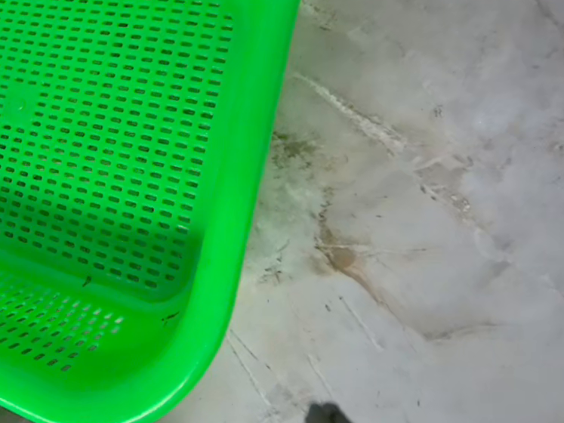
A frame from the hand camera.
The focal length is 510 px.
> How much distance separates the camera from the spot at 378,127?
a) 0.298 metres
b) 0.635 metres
a
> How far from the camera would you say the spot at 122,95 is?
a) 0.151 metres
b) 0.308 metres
b
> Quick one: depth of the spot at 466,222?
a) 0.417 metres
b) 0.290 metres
b
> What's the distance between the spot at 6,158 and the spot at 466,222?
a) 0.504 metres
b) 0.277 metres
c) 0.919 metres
b
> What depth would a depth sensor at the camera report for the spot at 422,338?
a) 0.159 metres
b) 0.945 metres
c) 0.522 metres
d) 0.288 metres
d
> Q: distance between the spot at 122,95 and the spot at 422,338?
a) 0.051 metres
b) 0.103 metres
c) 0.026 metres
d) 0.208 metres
d
